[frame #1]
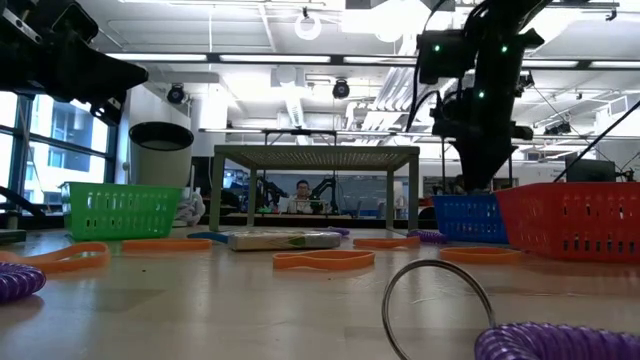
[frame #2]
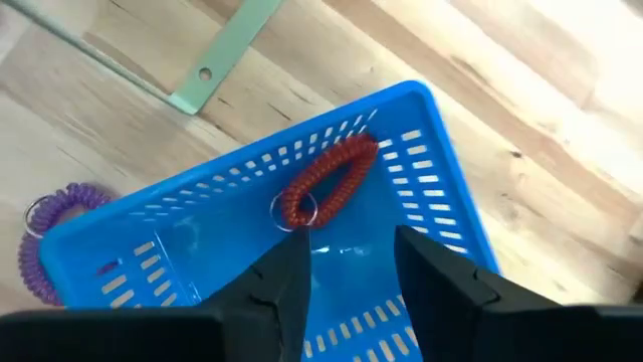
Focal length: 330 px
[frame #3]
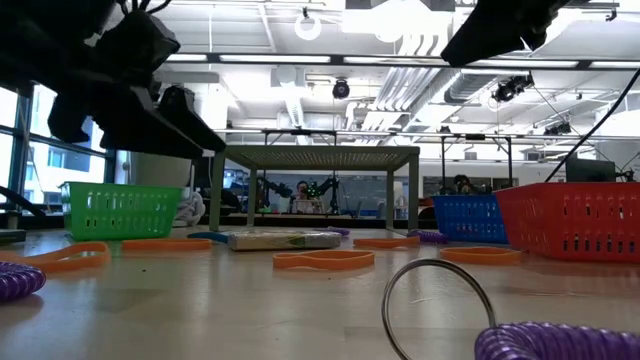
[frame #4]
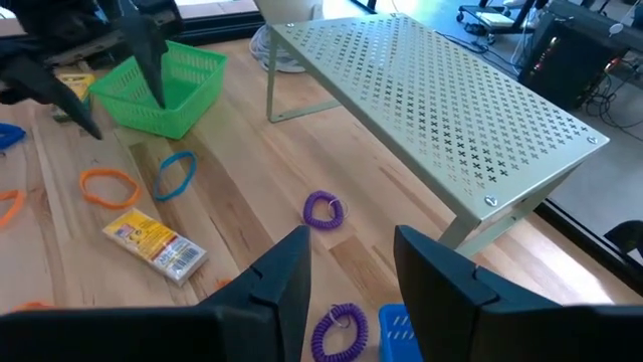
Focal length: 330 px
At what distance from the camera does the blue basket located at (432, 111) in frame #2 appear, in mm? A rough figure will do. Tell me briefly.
Its depth is about 125 millimetres.
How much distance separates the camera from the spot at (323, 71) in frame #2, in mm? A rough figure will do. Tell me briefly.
Around 178 millimetres.
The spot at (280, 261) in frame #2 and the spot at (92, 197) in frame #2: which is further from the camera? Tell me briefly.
The spot at (92, 197) in frame #2 sits farther back.
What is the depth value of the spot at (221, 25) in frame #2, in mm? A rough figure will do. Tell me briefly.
Somewhere near 170 millimetres.
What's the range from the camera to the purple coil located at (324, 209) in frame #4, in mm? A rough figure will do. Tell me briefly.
I'd estimate 382 millimetres.
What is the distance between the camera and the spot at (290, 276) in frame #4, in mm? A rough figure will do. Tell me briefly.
Its depth is about 69 millimetres.
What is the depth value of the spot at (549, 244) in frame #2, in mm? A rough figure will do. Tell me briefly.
It's 201 millimetres away.
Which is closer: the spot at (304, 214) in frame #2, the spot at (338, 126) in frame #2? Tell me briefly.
The spot at (338, 126) in frame #2 is closest.
